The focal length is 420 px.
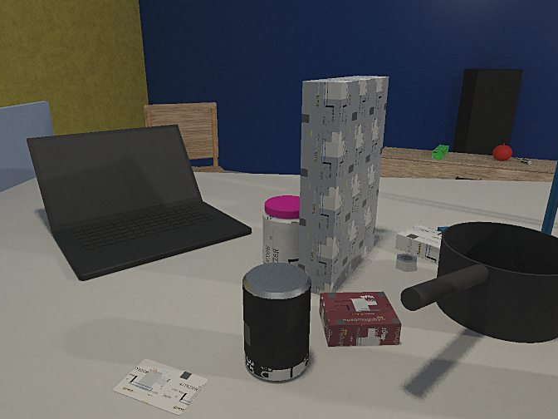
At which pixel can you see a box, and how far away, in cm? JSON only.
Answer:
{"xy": [359, 319], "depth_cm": 51.0}

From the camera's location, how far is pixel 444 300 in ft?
1.895

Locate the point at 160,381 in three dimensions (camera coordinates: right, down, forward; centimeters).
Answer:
(-12.9, 18.6, 45.2)

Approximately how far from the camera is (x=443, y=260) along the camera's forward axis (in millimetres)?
574

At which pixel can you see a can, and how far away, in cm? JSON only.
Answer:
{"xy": [276, 320], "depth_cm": 42.5}

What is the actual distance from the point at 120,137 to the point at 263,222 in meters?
0.452

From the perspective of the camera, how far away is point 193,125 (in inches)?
98.77

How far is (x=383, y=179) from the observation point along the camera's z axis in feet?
3.979

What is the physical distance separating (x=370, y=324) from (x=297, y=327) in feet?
0.371

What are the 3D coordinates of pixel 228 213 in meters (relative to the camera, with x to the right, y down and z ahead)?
(-0.114, 0.008, 0.947)

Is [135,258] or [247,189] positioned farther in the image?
[247,189]

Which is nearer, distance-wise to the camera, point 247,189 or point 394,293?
point 394,293

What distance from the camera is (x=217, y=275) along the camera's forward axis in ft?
2.215

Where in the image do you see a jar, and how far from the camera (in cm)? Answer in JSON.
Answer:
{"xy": [281, 229], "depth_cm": 66.1}

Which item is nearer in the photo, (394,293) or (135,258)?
(394,293)

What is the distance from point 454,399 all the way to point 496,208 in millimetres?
674

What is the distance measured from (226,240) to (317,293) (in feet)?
0.809

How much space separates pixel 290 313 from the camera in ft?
1.394

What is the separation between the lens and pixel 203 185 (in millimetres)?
1149

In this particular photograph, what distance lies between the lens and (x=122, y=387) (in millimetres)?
443
